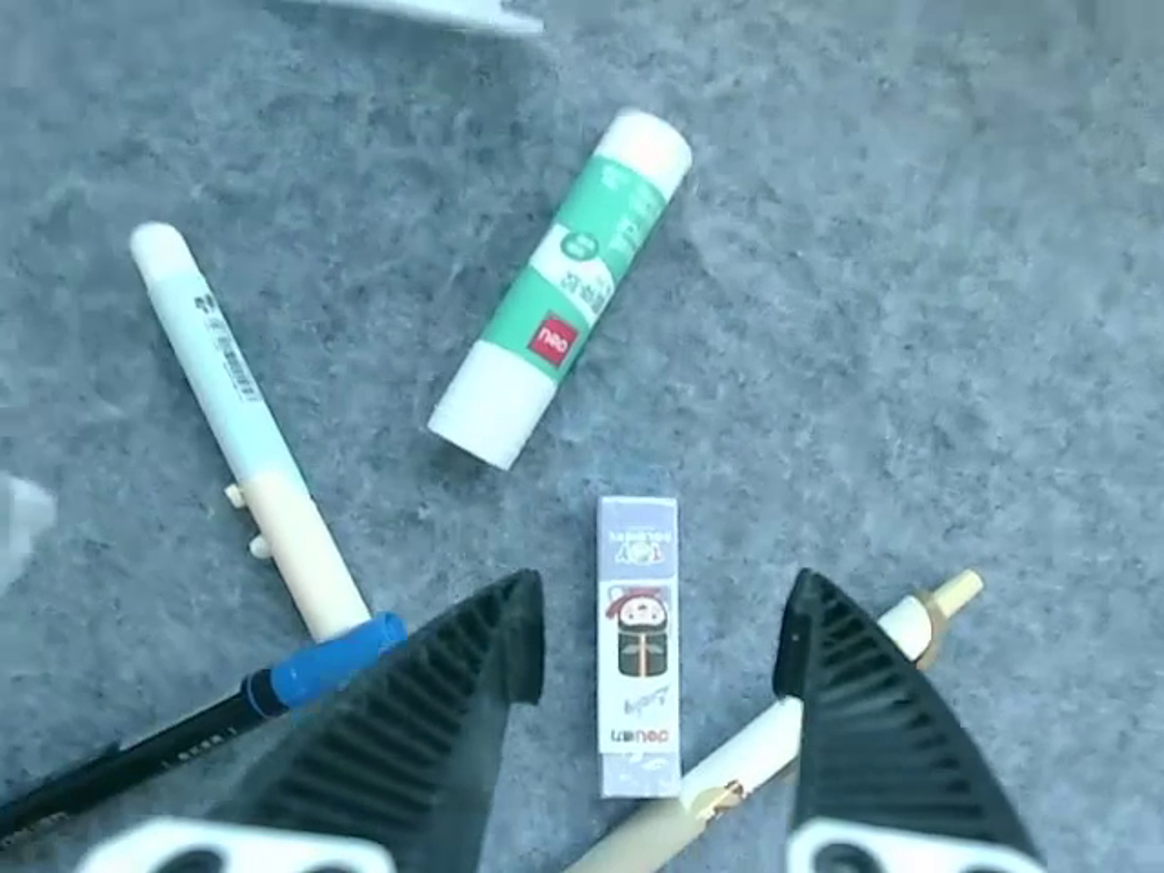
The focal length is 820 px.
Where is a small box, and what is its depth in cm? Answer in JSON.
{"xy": [637, 526], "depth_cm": 16.6}
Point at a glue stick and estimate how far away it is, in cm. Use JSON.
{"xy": [511, 373], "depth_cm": 16.6}
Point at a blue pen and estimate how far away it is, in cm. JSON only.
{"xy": [321, 668], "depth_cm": 15.9}
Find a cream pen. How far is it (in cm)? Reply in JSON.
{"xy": [664, 826], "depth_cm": 16.5}
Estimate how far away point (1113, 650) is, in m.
0.178
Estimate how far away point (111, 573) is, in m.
0.178
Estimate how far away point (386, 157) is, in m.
0.190
